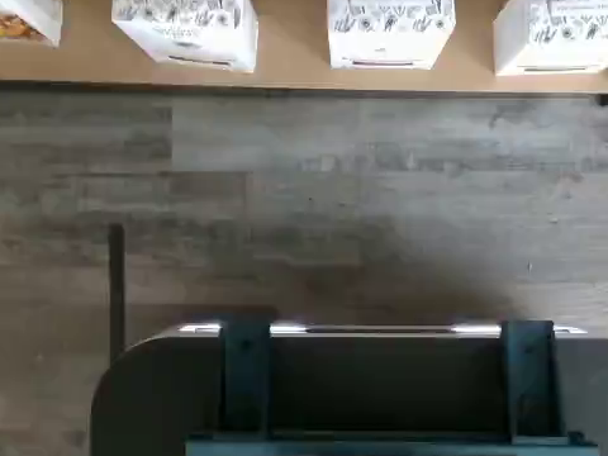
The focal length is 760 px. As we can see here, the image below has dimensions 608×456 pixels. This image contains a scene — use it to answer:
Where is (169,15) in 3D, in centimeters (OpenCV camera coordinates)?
(-13.1, -20.5, 74.6)

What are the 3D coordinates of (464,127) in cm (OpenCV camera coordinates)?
(20.8, -13.0, 98.3)

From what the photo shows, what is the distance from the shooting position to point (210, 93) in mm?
1002

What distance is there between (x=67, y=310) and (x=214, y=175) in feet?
0.856

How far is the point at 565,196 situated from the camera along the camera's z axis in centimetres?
97.5

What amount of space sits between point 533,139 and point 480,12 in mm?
180

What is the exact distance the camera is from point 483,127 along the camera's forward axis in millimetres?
982

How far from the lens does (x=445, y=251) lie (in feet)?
3.219

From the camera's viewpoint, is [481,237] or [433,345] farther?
[481,237]

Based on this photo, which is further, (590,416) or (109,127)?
(109,127)

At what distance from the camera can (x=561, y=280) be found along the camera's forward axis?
0.974 m

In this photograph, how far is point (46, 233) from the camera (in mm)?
1012

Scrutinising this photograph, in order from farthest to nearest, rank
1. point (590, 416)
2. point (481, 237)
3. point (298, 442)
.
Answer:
point (481, 237) > point (590, 416) > point (298, 442)

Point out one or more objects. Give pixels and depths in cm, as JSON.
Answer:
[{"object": "dark mount", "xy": [384, 416], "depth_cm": 62.1}]

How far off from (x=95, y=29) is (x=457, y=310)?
22.45 inches

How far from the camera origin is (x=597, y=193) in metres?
0.973

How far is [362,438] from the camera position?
592 mm

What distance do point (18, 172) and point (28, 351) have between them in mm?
233
